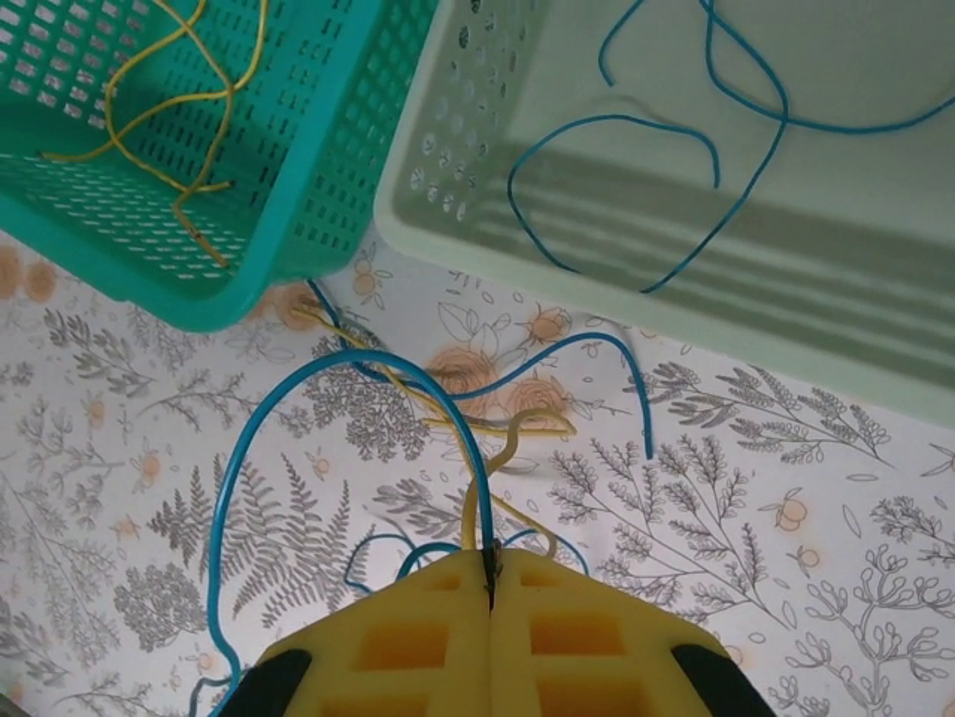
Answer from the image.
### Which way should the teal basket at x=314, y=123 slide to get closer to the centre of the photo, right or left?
right

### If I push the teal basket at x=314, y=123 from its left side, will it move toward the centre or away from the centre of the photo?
toward the centre

